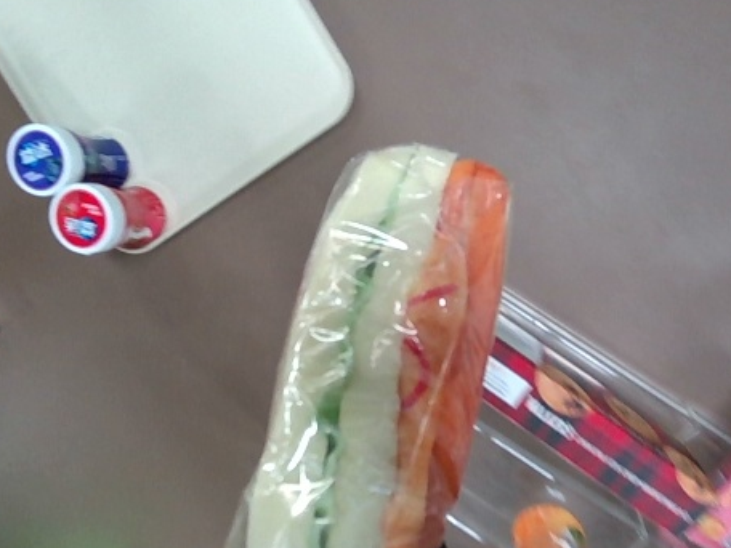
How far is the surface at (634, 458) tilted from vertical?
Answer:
89 degrees.
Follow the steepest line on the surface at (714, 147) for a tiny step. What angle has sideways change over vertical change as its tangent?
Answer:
90 degrees.
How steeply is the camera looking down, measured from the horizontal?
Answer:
76 degrees.
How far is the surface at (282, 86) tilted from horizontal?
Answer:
0 degrees.
